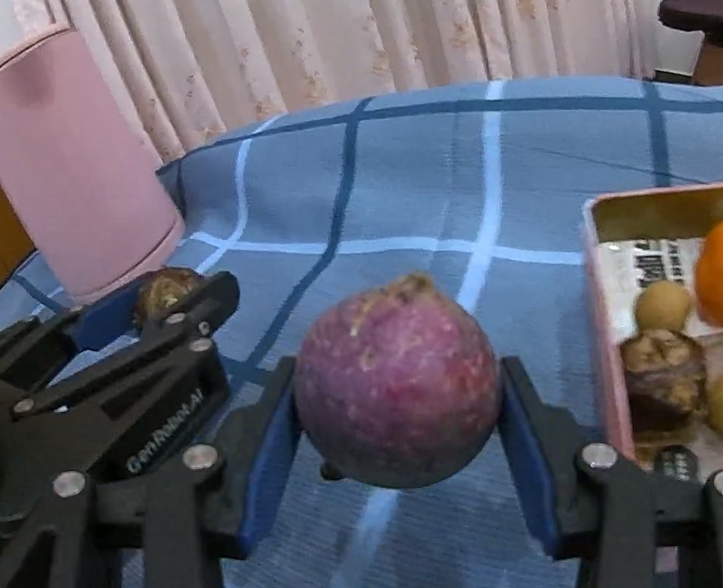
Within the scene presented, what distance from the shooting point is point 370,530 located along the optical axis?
0.155 m

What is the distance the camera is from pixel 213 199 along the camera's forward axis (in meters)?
0.401

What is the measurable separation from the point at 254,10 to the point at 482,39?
0.744 meters

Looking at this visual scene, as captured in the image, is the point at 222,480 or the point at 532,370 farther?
the point at 532,370

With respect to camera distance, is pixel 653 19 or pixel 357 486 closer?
pixel 357 486

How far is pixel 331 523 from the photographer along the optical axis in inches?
6.36

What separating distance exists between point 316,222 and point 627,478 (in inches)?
11.06

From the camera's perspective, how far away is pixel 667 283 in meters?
0.161

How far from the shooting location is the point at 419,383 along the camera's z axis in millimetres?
87

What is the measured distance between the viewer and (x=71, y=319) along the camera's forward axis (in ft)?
0.545

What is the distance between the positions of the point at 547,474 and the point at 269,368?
0.607ft

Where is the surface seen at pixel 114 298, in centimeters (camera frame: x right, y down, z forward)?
(-10.8, 0.4, 18.1)

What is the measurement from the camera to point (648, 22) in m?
1.702

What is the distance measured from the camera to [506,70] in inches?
52.15

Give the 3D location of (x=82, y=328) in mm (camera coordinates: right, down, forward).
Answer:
(-115, 16, 164)

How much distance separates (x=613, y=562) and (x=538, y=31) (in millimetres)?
1739

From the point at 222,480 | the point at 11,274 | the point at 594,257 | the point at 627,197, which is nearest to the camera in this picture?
the point at 222,480

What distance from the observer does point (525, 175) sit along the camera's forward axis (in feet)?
0.847

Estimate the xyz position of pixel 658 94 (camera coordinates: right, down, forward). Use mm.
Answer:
(181, -120, 219)

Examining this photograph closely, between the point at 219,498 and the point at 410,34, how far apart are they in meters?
1.328

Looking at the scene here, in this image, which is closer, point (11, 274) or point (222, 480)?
point (222, 480)

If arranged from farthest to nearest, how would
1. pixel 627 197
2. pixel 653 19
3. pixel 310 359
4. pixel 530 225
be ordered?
pixel 653 19 → pixel 530 225 → pixel 627 197 → pixel 310 359

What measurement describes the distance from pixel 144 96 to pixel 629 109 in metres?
0.929
